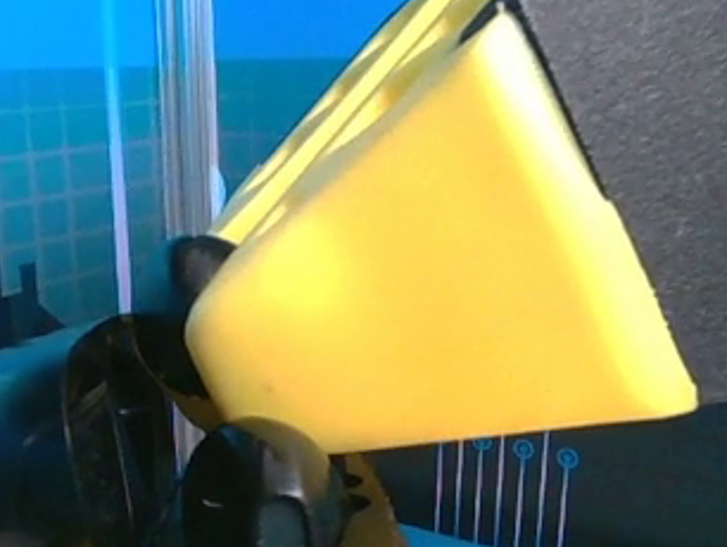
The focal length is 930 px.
Which of the two, the spot at (267, 541) or the spot at (129, 86), is further from the camera?
the spot at (129, 86)
dist the spot at (452, 481) to the spot at (267, 541) (millimeters)?
780 millimeters
The spot at (305, 24) is it farther from camera than the spot at (65, 426)?
yep
I'd like the distance from the camera to the spot at (326, 362). [millimeters]
78 millimeters
How far does the camera sit from the spot at (24, 208) (millimeters)?
719 millimeters
